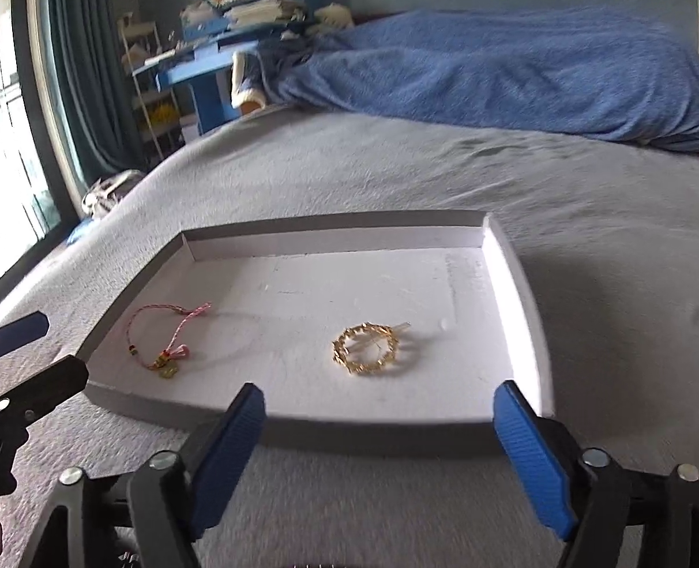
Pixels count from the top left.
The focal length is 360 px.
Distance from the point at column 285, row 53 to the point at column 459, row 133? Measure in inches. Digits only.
26.6
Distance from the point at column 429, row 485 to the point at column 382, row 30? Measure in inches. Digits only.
49.4
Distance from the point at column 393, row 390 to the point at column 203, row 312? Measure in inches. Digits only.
6.7
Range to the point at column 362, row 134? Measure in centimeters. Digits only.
67.0
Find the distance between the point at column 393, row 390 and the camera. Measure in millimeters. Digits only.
192
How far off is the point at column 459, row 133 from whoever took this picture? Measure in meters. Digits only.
0.642
